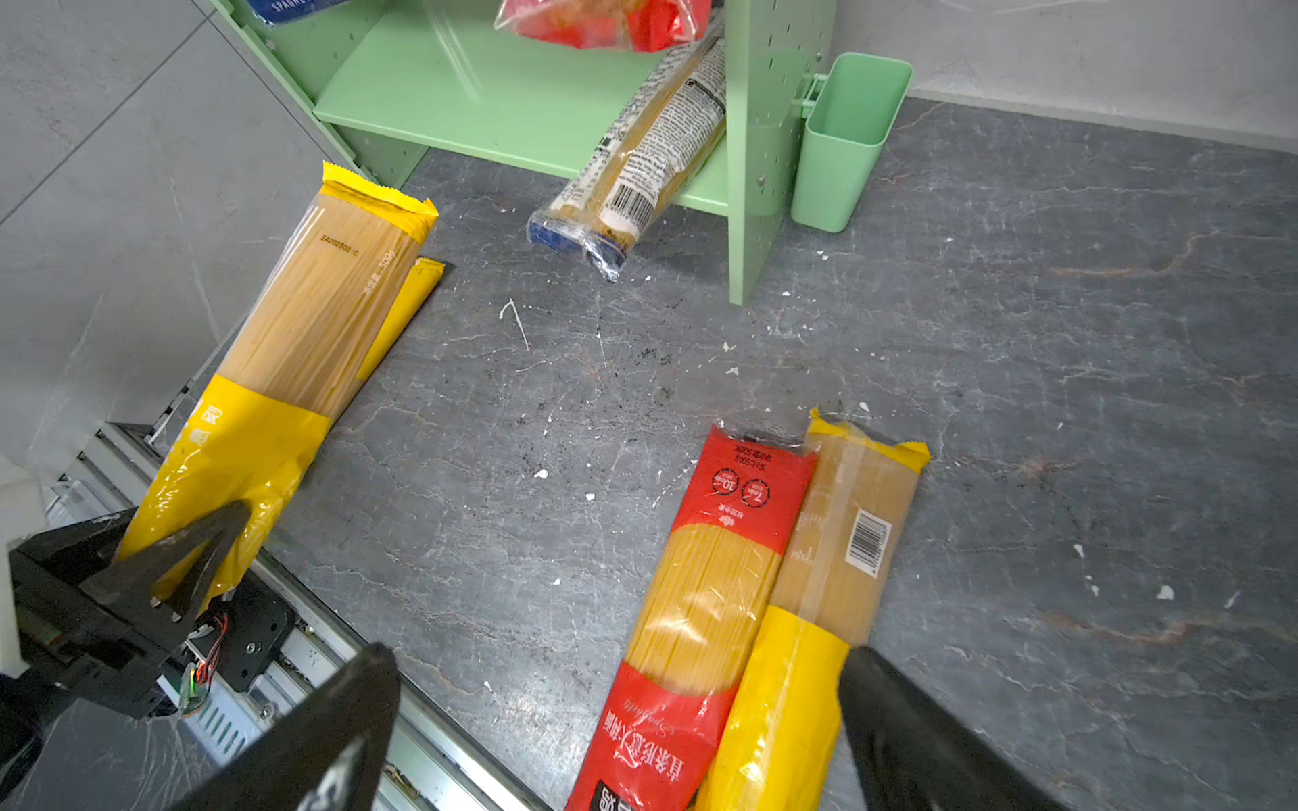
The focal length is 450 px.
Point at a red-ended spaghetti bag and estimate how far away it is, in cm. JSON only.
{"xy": [710, 597], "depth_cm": 32.6}
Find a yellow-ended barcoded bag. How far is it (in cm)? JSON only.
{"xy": [844, 562], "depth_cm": 31.5}
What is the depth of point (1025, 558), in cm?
32.2
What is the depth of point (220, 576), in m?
0.296
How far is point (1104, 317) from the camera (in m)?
0.367
